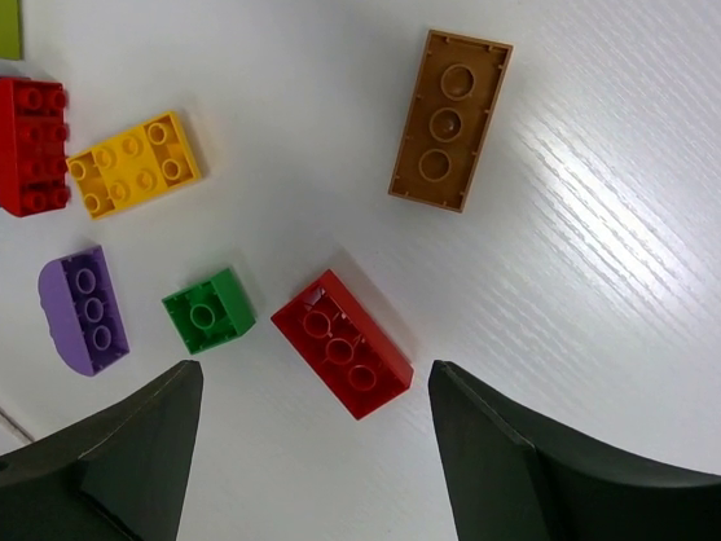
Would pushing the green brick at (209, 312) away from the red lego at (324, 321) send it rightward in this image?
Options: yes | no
no

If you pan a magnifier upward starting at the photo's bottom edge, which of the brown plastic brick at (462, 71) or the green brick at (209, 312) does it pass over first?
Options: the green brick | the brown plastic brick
the green brick

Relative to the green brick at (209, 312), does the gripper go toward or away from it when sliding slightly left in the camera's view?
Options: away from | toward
toward

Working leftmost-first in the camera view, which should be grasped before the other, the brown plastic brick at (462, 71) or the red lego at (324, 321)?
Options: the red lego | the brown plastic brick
the red lego

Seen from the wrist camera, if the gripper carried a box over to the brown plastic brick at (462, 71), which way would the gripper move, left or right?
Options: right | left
right

